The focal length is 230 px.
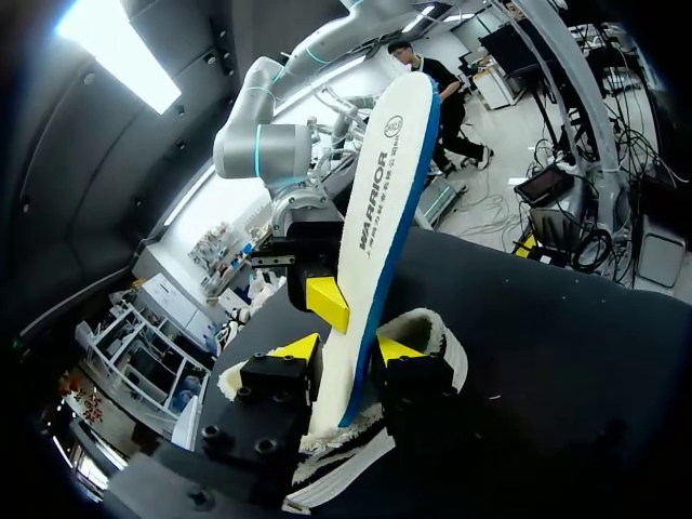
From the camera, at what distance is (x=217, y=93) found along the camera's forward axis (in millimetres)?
2734

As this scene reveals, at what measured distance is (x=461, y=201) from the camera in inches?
67.83

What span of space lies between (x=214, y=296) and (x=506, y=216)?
14.737 ft

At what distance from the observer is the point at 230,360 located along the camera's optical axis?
0.530 meters

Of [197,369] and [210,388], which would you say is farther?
[197,369]

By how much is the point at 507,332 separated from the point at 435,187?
170.3 centimetres

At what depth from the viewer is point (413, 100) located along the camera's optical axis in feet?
0.231

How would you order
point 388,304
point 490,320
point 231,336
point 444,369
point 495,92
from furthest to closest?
point 495,92, point 231,336, point 388,304, point 490,320, point 444,369

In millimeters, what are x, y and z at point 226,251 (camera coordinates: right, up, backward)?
(-2464, 55, -4174)

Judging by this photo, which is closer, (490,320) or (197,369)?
(490,320)

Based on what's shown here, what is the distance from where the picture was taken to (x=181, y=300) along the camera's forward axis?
11.041 feet

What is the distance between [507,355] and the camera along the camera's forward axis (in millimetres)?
126

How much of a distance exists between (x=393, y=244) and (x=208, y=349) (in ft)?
13.352

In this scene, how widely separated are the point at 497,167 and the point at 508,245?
1.061 meters

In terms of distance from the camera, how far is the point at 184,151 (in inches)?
128.23

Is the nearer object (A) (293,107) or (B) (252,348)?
(B) (252,348)

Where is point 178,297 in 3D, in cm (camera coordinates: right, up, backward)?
(-314.2, -81.4, -334.2)

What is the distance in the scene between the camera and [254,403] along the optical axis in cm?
6.5

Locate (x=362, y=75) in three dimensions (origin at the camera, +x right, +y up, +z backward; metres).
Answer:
(0.332, 4.088, -4.041)

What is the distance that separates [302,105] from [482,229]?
4140 millimetres

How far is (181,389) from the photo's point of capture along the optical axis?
2.014 metres

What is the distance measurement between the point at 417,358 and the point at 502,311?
119 millimetres

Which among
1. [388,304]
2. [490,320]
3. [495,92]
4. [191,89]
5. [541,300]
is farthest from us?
[495,92]
